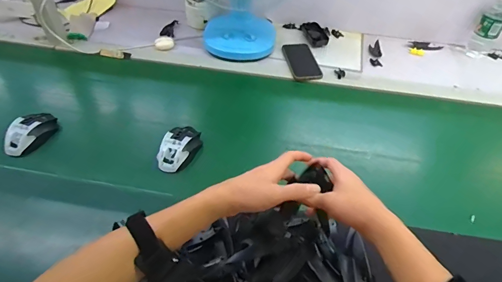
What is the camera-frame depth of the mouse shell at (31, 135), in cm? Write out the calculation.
Edge pixels: (4, 152), (53, 115)
Physical size parallel to the image plane ≈ 12.8 cm
Size in pixels = sqrt((53 - 4)^2 + (152 - 115)^2) = 61 px
Focal length ≈ 340 px
Distance from the camera = focal length * physical size / size in pixels = 340 * 12.8 / 61 = 71.3 cm
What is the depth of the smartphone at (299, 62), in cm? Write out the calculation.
Edge pixels: (293, 44), (309, 80)
Physical size parallel to the image plane ≈ 10.8 cm
Size in pixels = sqrt((309 - 293)^2 + (80 - 44)^2) = 39 px
Distance from the camera = focal length * physical size / size in pixels = 340 * 10.8 / 39 = 94.2 cm
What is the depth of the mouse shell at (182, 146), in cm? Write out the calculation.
Edge pixels: (178, 126), (178, 172)
Physical size parallel to the image plane ≈ 9.2 cm
Size in pixels = 172 - 126 = 46 px
Distance from the camera = focal length * physical size / size in pixels = 340 * 9.2 / 46 = 68.0 cm
